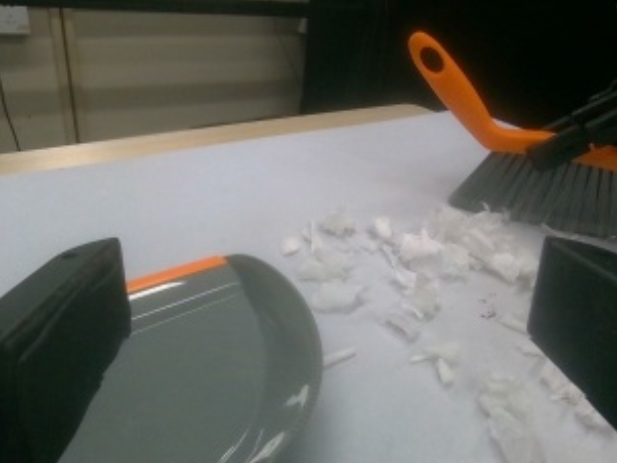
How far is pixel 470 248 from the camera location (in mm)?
347

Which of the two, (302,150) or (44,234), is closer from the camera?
(44,234)

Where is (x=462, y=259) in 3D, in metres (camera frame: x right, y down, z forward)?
(0.112, 0.020, 0.332)

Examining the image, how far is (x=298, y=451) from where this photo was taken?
0.18 metres

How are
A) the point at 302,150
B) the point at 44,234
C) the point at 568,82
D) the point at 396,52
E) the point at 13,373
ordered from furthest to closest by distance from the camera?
the point at 396,52 > the point at 568,82 > the point at 302,150 > the point at 44,234 > the point at 13,373

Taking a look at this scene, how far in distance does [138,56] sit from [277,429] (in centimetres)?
146.8

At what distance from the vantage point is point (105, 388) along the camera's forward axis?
19.3 centimetres

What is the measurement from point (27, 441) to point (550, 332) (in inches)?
3.71

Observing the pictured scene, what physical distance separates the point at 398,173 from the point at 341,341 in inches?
10.15

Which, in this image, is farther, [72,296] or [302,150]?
[302,150]

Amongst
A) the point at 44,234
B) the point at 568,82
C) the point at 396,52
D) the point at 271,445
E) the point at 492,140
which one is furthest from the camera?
the point at 396,52

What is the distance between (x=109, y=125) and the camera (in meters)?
1.44

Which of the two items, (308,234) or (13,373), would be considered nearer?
(13,373)

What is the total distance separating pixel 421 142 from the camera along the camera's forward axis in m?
0.55

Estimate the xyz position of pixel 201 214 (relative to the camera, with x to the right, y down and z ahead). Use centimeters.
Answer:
(-8.1, -1.3, 33.5)

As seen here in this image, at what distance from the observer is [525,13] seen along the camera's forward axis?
1.05 meters

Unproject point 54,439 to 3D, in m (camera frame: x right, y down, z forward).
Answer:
(-0.037, 0.031, 0.063)

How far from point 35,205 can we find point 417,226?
29.2 centimetres

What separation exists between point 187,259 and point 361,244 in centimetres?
12.6

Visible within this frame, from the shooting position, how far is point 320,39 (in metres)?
1.50

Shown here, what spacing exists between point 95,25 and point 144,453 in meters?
1.42

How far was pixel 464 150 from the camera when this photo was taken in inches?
21.58

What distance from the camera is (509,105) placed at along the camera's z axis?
3.651 ft
